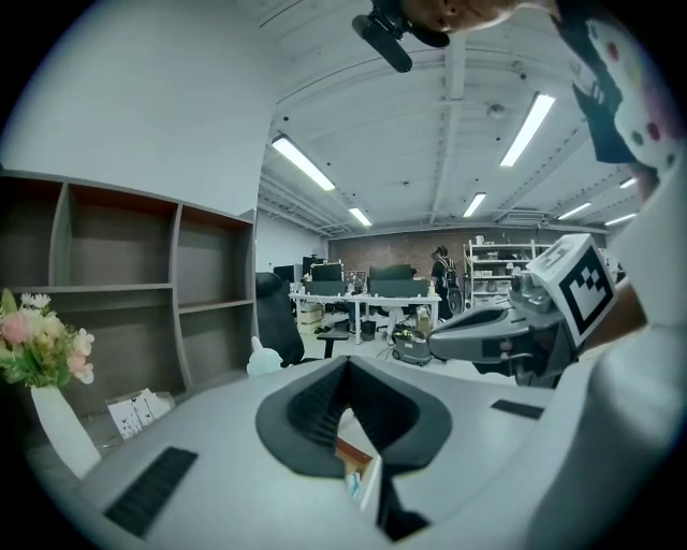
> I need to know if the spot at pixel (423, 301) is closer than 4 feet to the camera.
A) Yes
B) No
B) No
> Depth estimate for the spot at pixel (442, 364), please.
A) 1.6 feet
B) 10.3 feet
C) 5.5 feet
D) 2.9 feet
C) 5.5 feet
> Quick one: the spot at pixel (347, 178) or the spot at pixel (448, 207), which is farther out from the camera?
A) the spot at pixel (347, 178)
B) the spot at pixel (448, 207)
B) the spot at pixel (448, 207)
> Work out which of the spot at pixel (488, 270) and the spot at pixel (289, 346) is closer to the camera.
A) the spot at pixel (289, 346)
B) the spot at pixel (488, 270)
A) the spot at pixel (289, 346)
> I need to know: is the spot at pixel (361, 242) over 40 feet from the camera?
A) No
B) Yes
A) No
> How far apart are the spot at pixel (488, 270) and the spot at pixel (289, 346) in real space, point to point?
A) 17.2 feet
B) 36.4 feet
A) 17.2 feet
